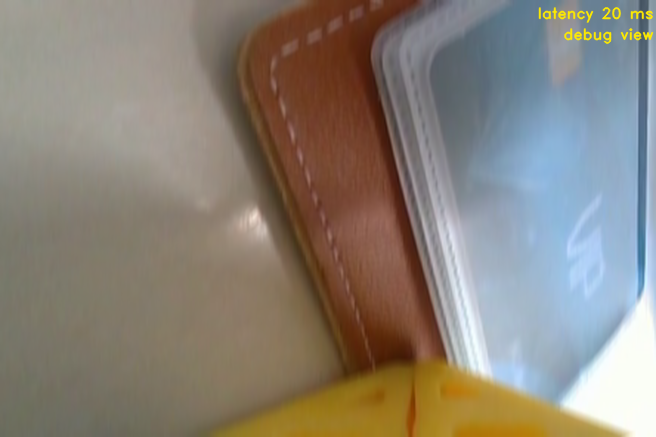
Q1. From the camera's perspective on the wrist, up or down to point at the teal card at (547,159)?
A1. Up.

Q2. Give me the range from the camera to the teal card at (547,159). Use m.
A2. Approximately 0.10m.

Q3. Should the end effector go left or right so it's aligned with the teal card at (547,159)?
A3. Right.

